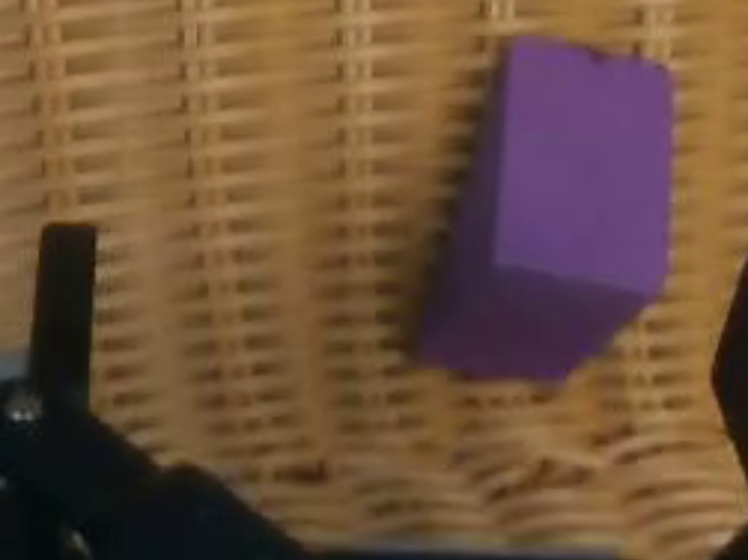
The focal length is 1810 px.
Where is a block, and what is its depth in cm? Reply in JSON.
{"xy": [564, 227], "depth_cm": 30.6}
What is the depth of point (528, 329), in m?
0.32
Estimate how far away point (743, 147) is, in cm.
32.4
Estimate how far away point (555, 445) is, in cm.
34.1
